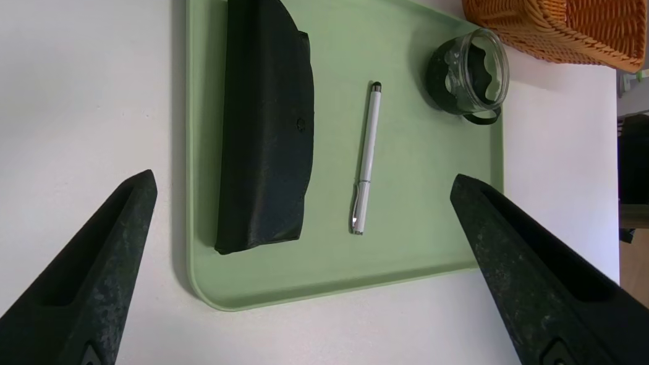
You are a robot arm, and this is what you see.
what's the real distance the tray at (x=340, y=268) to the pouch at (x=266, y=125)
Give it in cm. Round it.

15 cm.

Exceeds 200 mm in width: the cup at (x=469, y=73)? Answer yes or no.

No.

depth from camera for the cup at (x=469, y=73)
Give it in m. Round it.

0.39 m.

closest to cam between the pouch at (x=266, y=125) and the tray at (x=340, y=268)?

The pouch.

